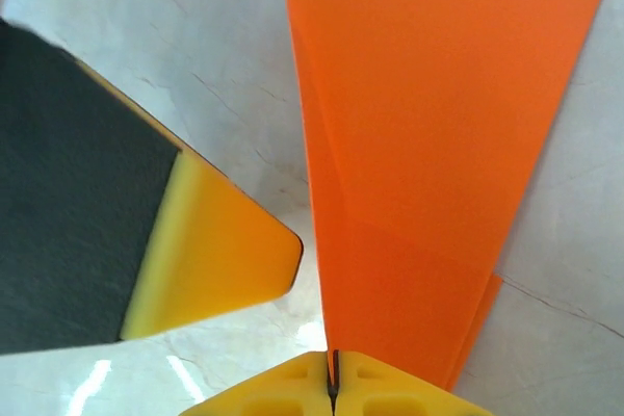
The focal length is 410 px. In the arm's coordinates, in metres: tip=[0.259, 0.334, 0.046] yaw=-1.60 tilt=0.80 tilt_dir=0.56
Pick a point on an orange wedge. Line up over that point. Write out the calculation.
Orange wedge: pixel (426, 147)
Spot straight below the gripper: (386, 357)
Gap right in the picture ≈ 0.016 m
Gap up in the picture ≈ 0.061 m
Picture right, in the arm's axes = (cos(yaw), sin(yaw)) = (cos(-1.60), sin(-1.60)) = (-0.029, -1.000)
Picture up, in the arm's axes = (-sin(yaw), cos(yaw)) = (1.000, -0.029)
Move = gap right · picture right + gap up · picture up = 0.016 · (-0.029, -1.000) + 0.061 · (1.000, -0.029) = (0.061, -0.018) m
Goal = tip + move = (0.259, 0.334) + (0.061, -0.018) = (0.320, 0.316) m
Distance to move = √(0.061² + (-0.018)²) = 0.064 m
Lined up before moving (within 0.02 m)? 0.064 ≥ 0.02, so no
